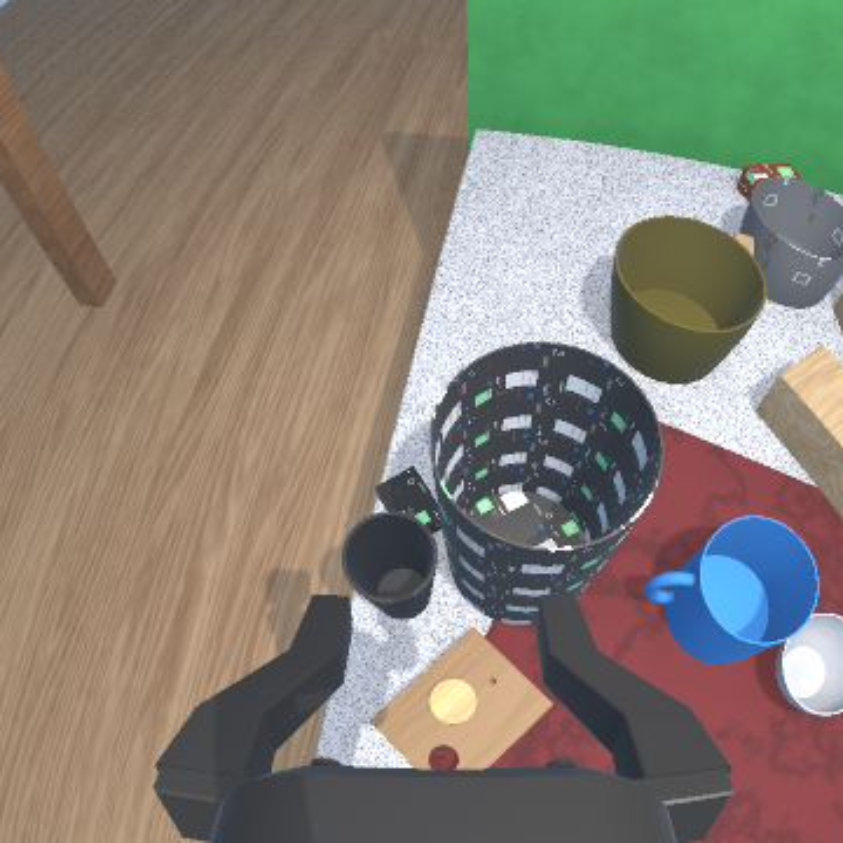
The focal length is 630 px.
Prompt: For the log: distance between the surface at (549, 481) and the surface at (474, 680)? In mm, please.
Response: 171 mm

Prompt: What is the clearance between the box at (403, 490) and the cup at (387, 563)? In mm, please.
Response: 15 mm

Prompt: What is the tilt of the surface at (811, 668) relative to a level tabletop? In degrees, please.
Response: 1 deg

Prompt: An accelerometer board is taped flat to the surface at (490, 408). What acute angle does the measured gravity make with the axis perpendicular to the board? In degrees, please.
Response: 89 deg

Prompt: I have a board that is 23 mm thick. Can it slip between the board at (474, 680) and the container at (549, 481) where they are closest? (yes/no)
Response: no

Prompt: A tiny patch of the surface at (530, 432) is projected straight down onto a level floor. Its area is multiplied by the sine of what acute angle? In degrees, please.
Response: 2 deg

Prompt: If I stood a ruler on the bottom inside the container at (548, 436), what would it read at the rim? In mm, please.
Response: 201 mm

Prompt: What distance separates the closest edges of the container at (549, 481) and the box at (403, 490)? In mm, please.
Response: 6 mm

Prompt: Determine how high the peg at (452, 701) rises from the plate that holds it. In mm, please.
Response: 7 mm

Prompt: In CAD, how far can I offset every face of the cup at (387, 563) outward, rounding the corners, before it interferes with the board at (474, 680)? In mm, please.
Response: 37 mm

